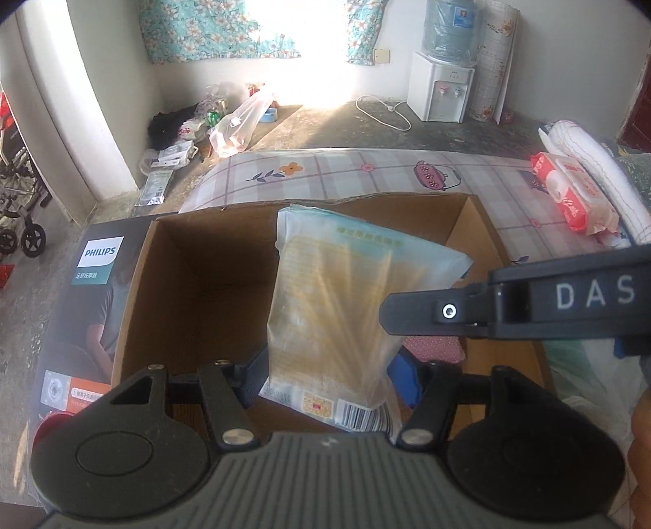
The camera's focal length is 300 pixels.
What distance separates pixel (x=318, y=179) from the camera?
It's roughly 43.1 centimetres from the lens.

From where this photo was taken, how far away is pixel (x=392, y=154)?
Its depth is about 46.8 centimetres.

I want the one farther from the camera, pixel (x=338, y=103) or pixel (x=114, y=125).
Pixel (x=338, y=103) sits farther back.

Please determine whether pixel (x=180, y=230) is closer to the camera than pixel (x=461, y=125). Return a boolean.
True

